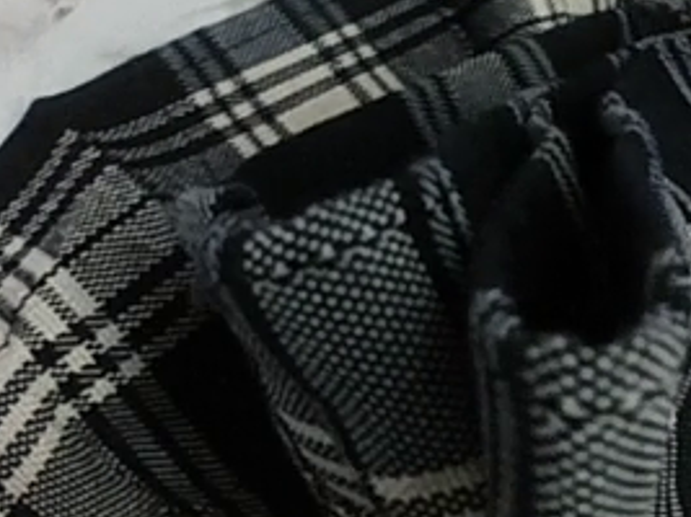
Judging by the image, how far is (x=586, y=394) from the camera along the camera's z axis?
6.7 centimetres

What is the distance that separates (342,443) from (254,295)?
18 mm

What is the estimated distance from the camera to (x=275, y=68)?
160 millimetres

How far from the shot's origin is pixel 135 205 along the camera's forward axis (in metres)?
0.140

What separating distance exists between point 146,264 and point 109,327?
0.45 inches

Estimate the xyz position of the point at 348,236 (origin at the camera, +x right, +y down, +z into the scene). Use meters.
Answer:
(0.000, -0.002, 0.089)

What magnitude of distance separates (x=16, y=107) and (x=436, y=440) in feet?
0.305

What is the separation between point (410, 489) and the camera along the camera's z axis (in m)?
0.091

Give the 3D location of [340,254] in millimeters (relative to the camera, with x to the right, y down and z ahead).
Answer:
(-1, 0, 89)

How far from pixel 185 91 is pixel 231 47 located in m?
0.013

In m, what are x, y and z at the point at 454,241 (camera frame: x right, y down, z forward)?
(0.011, -0.002, 0.090)

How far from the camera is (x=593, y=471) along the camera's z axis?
0.069 m

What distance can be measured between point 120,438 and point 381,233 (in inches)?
2.53

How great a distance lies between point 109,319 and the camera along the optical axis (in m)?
0.133

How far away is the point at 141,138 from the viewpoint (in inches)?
5.74

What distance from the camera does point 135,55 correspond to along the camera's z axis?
15.0cm

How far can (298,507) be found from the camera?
136 millimetres
